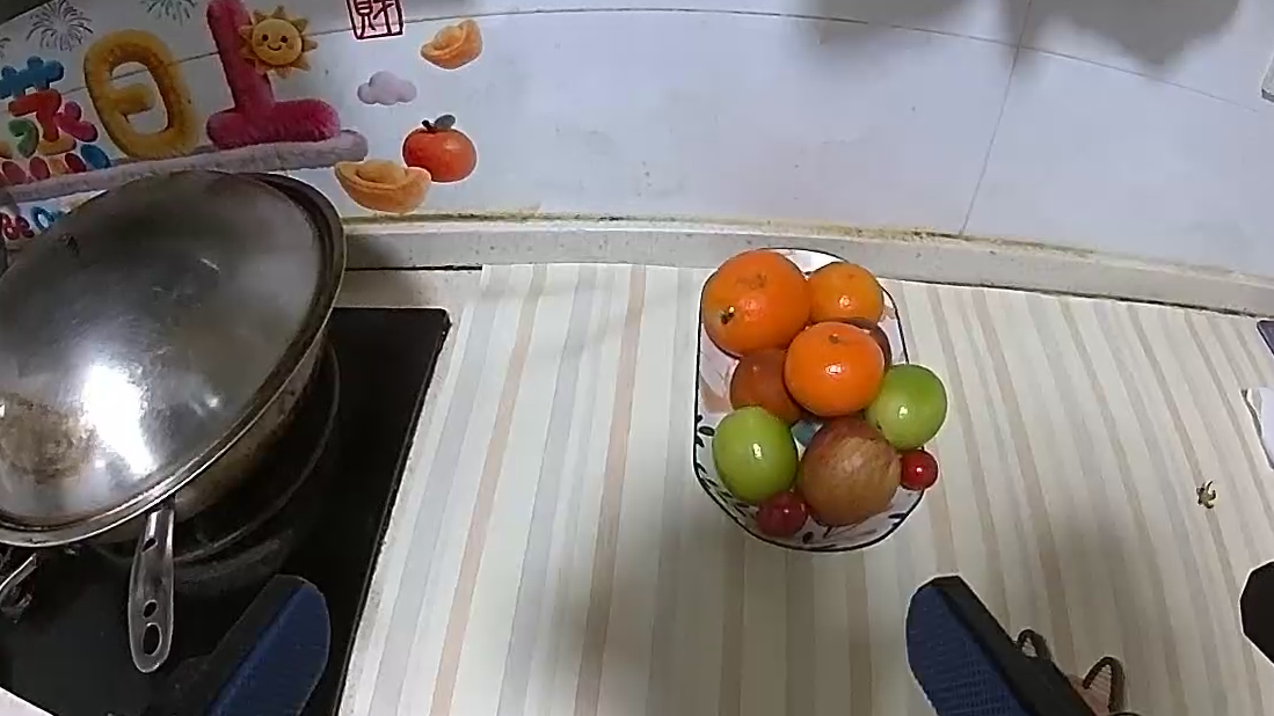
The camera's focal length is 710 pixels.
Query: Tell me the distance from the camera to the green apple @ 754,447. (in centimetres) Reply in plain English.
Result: Close to 42.4 cm.
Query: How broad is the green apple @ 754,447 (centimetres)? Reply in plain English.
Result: Probably around 5.0 cm.
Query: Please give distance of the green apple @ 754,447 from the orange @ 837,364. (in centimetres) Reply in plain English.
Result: It comes to 7.2 cm.
